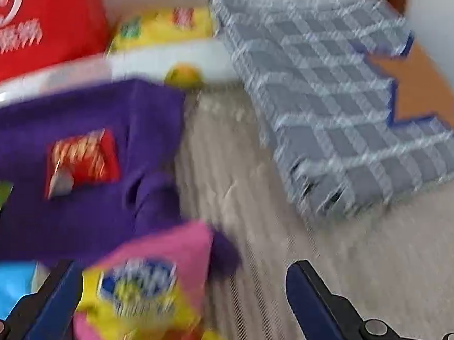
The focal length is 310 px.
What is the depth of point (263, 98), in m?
0.244
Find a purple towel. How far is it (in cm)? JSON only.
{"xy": [6, 143], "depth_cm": 30.6}
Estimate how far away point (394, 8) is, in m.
0.387
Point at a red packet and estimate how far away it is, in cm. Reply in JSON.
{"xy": [83, 159], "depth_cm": 25.3}
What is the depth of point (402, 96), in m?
0.266
